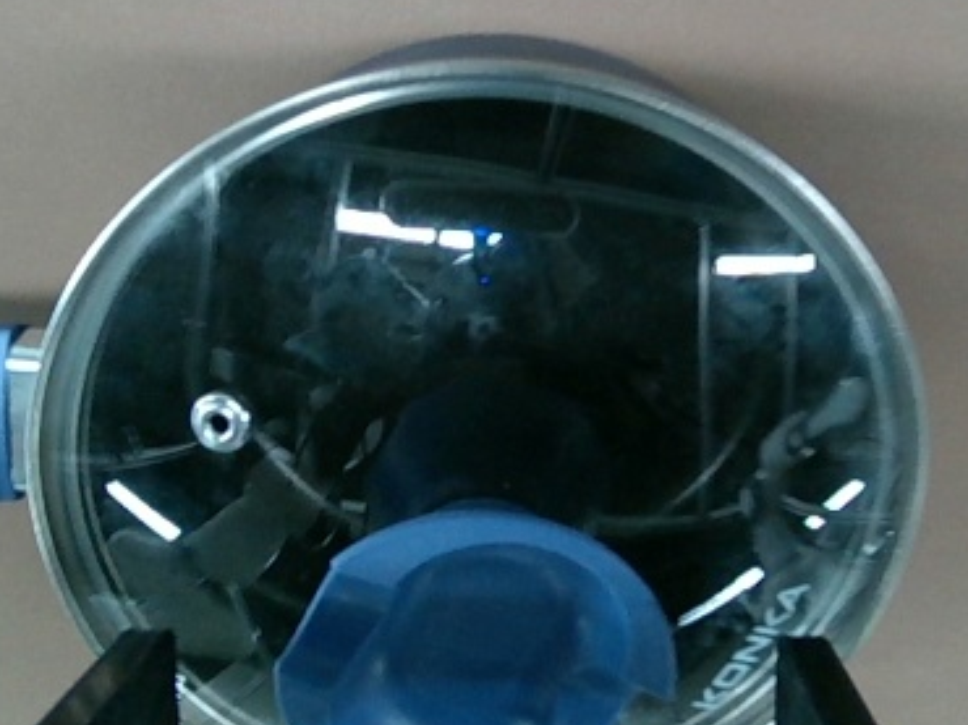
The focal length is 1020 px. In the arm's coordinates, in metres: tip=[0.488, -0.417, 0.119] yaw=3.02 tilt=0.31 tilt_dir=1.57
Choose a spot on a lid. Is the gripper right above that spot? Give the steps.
Lid: at (485, 414)
Going straight down, the gripper lands at: (480, 654)
Offset right in the image ≈ 0.001 m
Offset up in the image ≈ 0.023 m
Image right, in the arm's axes = (cos(yaw), sin(yaw)) = (cos(3.02), sin(3.02)) = (-0.993, 0.121)
Image up, in the arm's axes = (-sin(yaw), cos(yaw)) = (-0.121, -0.993)
Move = offset right · image right + offset up · image up = 0.001 · (-0.993, 0.121) + 0.023 · (-0.121, -0.993) = (-0.004, -0.023) m
Target = tip + move = (0.488, -0.417) + (-0.004, -0.023) = (0.484, -0.440) m
Distance to move = √((-0.004)² + (-0.023)²) = 0.023 m
Lined up (within 0.02 m)? 0.023 ≥ 0.02, so no
